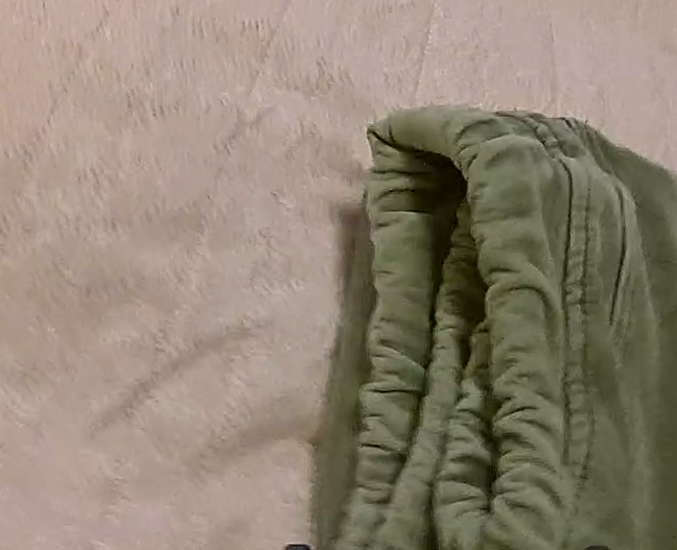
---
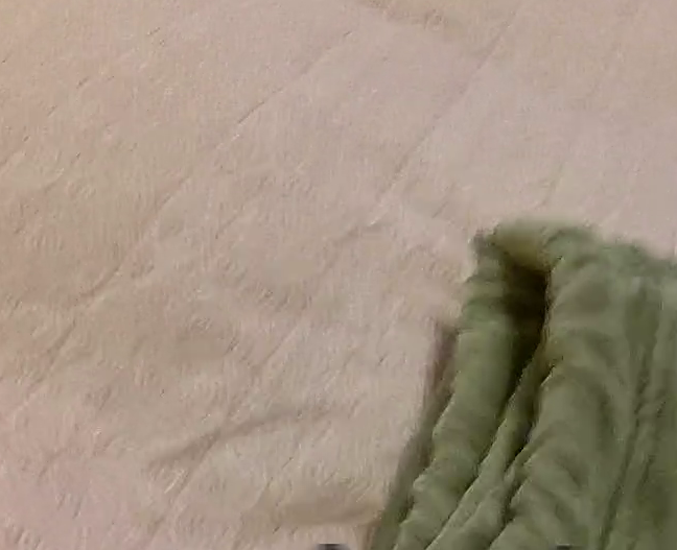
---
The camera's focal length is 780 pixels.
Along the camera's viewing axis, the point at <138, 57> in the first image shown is 30.5 centimetres out.
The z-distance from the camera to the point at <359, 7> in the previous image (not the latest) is 35.5 centimetres.
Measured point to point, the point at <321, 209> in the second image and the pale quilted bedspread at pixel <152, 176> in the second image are 7.3 centimetres apart.
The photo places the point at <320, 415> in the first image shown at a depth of 25.7 centimetres.
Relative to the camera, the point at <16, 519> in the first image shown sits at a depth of 21.6 centimetres.
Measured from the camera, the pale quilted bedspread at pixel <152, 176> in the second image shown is 31.7 centimetres away.
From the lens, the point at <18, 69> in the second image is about 34.3 centimetres away.
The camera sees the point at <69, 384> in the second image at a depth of 25.6 centimetres.
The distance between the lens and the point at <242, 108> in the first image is 30.8 centimetres.
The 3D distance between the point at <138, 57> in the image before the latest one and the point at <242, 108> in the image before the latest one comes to 4.9 centimetres.
